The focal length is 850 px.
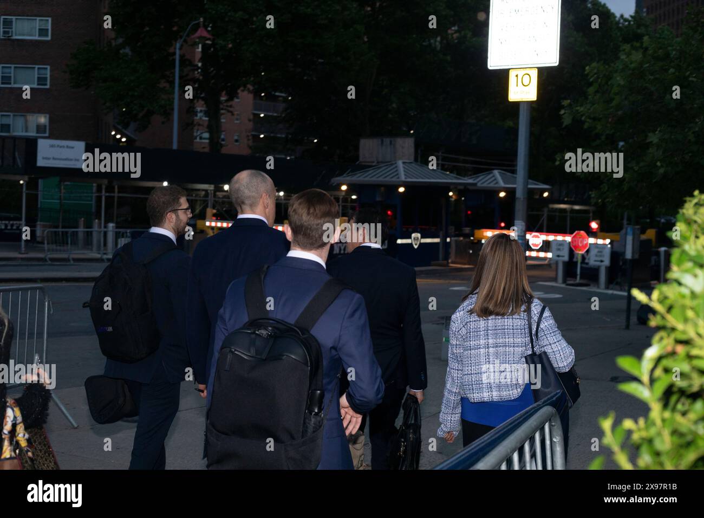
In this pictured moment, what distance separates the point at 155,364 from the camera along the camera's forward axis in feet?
16.5

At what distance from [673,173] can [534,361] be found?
8.53 metres

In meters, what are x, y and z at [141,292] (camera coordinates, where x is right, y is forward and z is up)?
(-1.22, 4.94, -0.20)

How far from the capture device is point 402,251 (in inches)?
1161

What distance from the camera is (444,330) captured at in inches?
380

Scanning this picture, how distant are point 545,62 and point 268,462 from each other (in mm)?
7135

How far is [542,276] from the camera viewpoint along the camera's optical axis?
27484 millimetres

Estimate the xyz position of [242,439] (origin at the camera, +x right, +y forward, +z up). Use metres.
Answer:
(-0.41, 3.21, -0.68)

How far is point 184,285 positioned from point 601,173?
10.0 m

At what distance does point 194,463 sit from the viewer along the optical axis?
245 inches

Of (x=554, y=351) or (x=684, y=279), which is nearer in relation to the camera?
(x=684, y=279)

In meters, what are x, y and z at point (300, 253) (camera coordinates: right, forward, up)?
(-0.21, 3.54, 0.02)

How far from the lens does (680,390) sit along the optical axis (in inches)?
63.0

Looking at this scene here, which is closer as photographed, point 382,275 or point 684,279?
point 684,279

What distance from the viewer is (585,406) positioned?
8539 millimetres

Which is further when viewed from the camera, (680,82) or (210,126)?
(210,126)

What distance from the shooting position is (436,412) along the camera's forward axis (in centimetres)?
814

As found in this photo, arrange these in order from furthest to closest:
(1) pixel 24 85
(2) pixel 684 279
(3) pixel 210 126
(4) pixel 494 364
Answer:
1. (1) pixel 24 85
2. (3) pixel 210 126
3. (4) pixel 494 364
4. (2) pixel 684 279

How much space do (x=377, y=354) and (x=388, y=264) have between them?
54cm

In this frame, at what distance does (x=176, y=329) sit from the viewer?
5.04 m

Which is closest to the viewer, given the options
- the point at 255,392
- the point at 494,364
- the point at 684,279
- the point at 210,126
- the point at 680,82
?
the point at 684,279

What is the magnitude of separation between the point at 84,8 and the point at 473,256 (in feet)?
91.5

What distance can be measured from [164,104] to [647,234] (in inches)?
783
